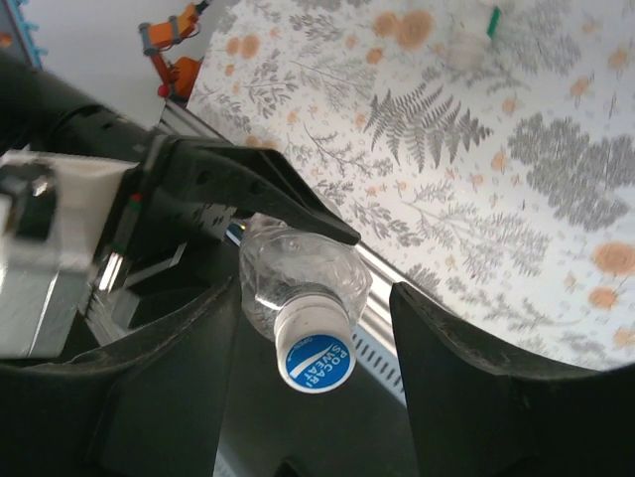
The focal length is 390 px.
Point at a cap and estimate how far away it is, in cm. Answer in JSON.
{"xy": [314, 340], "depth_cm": 13.8}
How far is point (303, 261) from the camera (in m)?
0.18
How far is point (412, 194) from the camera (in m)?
0.47
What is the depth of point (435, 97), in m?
0.45
